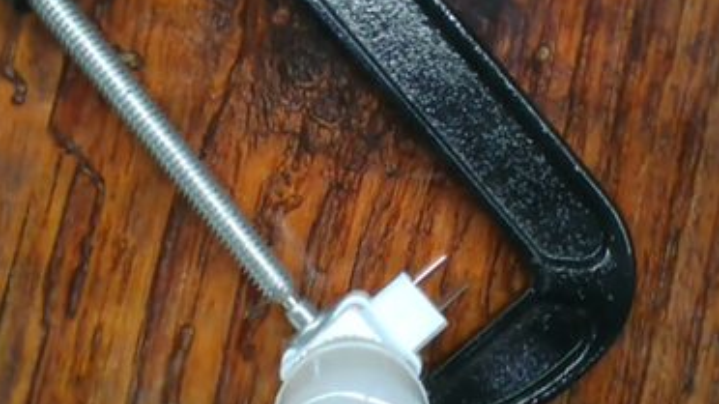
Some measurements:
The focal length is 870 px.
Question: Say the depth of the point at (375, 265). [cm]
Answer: 36.8cm

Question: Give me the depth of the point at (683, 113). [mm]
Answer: 360mm

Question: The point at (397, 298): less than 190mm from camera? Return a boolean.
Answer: false

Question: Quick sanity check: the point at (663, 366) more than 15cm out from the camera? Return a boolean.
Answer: true

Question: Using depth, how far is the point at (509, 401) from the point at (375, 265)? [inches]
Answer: 3.0in

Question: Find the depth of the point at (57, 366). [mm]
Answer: 376mm

